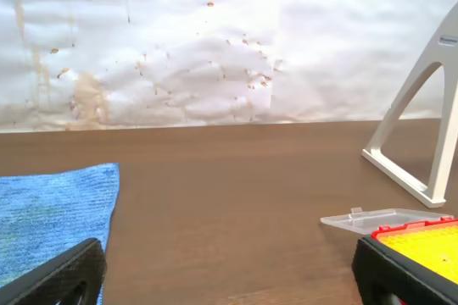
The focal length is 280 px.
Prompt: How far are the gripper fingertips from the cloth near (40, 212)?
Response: The cloth near (40, 212) is 361 mm away.

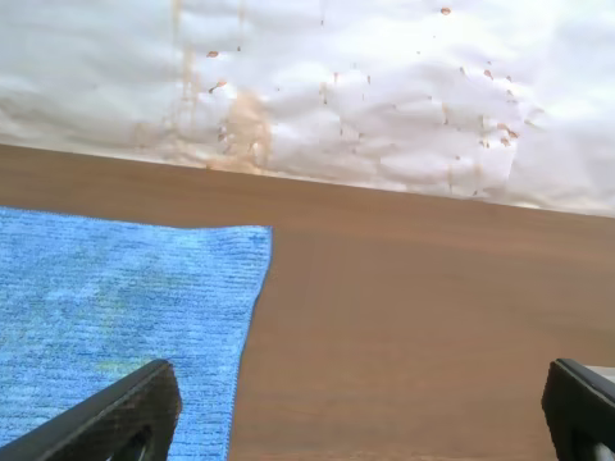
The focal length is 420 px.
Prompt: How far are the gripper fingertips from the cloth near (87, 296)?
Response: The cloth near (87, 296) is 345 mm away.

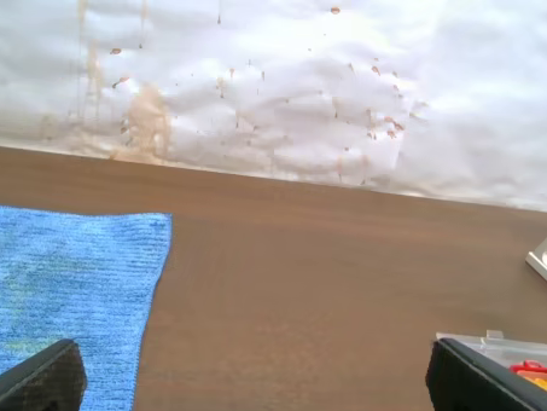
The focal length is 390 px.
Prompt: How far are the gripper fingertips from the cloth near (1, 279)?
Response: The cloth near (1, 279) is 343 mm away.

